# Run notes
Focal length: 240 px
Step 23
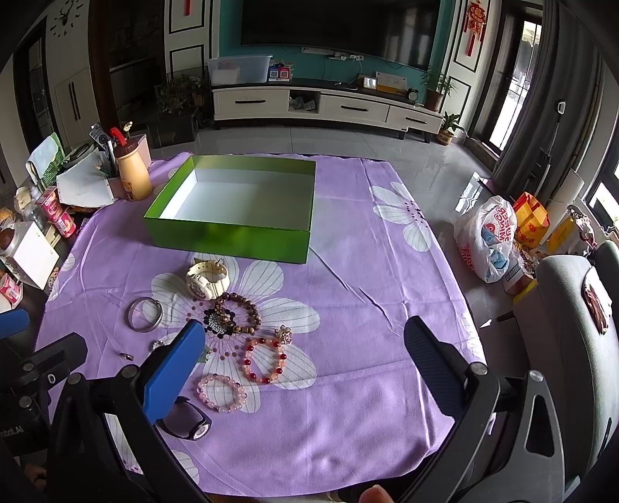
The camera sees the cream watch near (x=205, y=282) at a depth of 29.9 centimetres.
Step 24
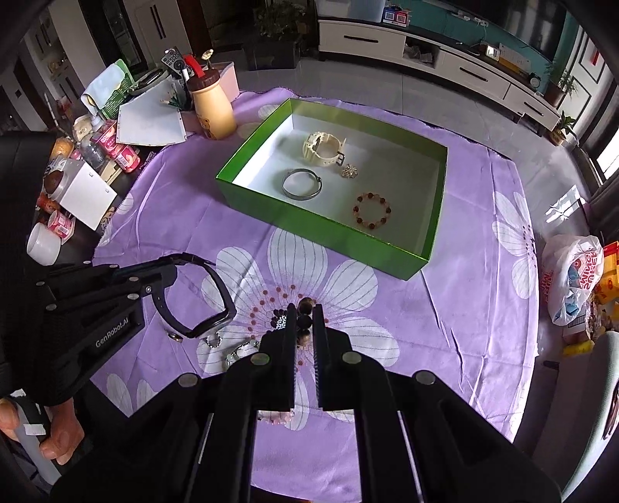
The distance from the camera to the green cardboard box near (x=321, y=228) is 27.2 centimetres.
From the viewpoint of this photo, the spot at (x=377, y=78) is 122.9 centimetres away.
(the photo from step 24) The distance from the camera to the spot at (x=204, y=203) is 35.3 centimetres.
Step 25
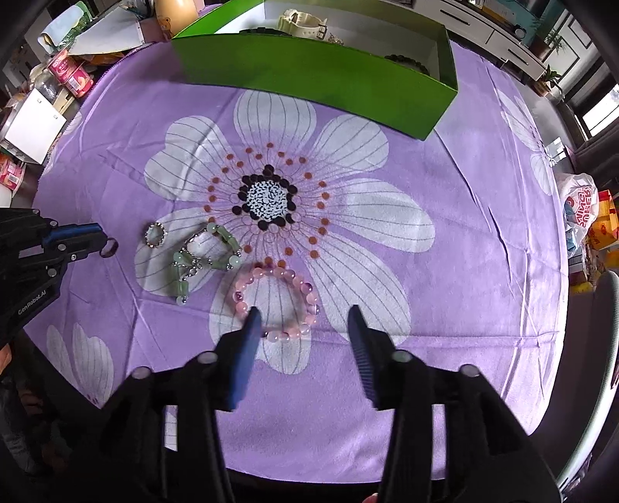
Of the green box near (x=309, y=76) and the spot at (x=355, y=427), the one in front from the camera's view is the spot at (x=355, y=427).
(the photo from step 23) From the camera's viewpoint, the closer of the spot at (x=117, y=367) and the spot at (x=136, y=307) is the spot at (x=117, y=367).
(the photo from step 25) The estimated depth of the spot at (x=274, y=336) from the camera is 15.8 centimetres.
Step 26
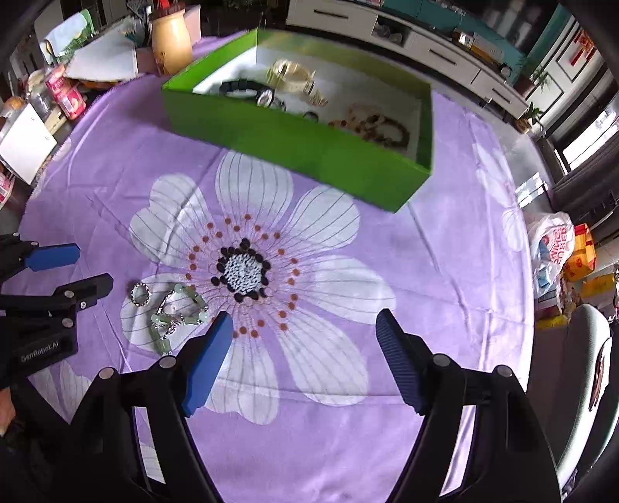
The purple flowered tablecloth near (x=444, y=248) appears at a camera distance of 23.3 centimetres.
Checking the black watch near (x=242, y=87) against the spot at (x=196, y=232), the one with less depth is the spot at (x=196, y=232).
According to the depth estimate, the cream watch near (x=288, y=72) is 28.2 centimetres from the camera.
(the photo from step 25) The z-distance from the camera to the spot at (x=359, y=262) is 17.1 centimetres.
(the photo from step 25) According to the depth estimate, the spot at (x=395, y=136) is 19.6 centimetres from the camera.
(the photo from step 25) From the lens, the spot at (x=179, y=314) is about 15.9 centimetres away.
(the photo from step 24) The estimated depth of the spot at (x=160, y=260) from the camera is 16.3 centimetres.
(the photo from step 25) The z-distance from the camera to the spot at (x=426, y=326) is 16.2 centimetres.
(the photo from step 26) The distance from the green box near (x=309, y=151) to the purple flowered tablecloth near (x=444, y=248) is 17.7 centimetres.
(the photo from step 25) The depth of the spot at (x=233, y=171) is 18.3 centimetres.
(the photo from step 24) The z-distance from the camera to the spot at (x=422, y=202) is 33.1 centimetres.
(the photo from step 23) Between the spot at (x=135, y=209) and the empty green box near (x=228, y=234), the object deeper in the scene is the spot at (x=135, y=209).
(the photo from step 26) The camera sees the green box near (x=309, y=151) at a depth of 19.9 centimetres.
